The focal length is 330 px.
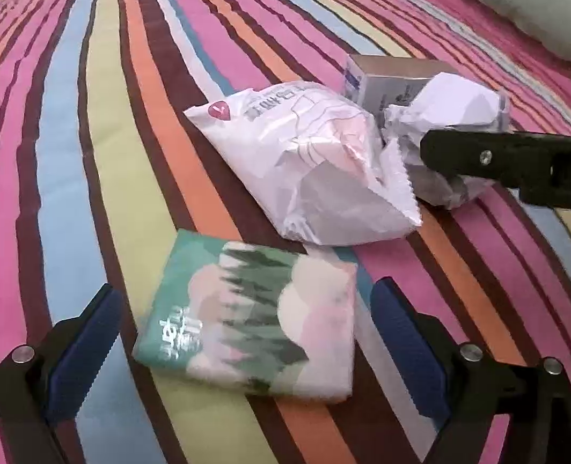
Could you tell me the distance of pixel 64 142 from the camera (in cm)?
13.8

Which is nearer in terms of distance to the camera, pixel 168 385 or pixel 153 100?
pixel 168 385

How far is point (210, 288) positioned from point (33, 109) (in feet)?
0.571

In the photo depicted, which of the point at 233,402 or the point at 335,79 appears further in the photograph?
the point at 335,79

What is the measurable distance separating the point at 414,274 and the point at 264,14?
0.870 feet

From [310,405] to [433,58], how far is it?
0.299m

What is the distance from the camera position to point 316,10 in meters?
0.283

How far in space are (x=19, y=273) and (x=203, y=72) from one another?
15.7cm

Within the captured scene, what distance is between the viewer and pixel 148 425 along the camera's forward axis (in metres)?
0.082

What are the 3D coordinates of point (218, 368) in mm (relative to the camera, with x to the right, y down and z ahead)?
(-16, 34, 76)

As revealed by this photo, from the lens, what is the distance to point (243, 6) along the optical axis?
269 millimetres

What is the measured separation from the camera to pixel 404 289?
121 mm

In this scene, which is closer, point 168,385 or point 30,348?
point 30,348

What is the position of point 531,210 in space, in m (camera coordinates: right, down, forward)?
(0.149, -0.008, 0.158)

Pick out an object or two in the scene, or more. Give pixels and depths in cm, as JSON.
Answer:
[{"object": "green tissue pack", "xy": [253, 320], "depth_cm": 8.4}, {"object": "crumpled white paper ball", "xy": [451, 109], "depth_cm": 11.3}, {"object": "striped bedspread", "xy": [74, 119], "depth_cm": 14.9}, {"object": "silver box", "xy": [385, 80], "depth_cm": 14.0}, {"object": "white plastic wrapper", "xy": [311, 163], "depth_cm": 10.5}]

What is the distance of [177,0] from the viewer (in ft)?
0.876

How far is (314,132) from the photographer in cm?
10.8

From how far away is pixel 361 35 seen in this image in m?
0.257
